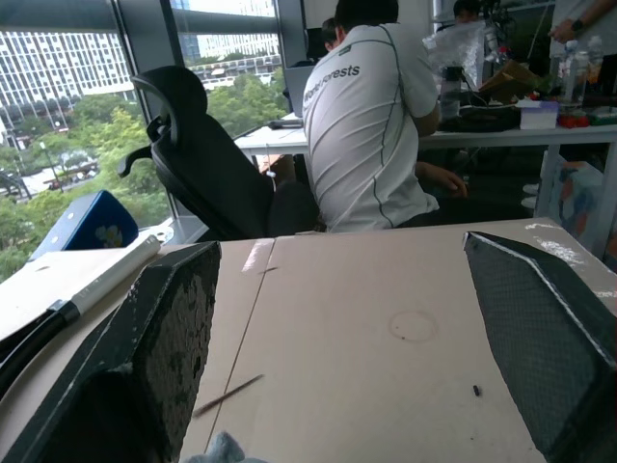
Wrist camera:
From the camera's viewpoint, the farther of the black office chair at <207, 169> and point <413, 357> is the black office chair at <207, 169>.
The straight-line distance between the black office chair at <207, 169> and the person at <372, 115> is 0.415 metres.
Of point <397, 321> and the person at <372, 115>, the more remote from the camera is the person at <372, 115>.
The depth at point <28, 330> is 0.435 metres.
